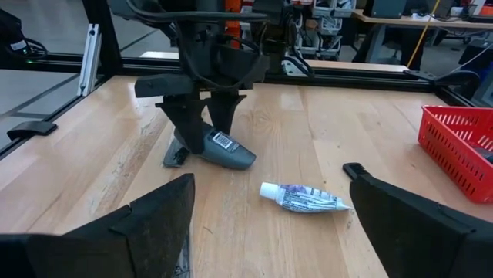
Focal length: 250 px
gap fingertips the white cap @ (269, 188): 171 mm.
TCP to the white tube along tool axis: 135 mm.
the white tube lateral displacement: Right 42 mm.
